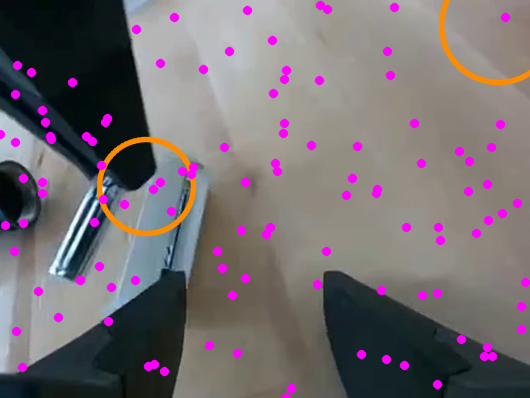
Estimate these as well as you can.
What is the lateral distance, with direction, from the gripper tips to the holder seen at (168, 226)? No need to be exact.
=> Left: 1 in.
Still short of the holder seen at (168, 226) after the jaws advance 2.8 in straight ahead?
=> Nope.
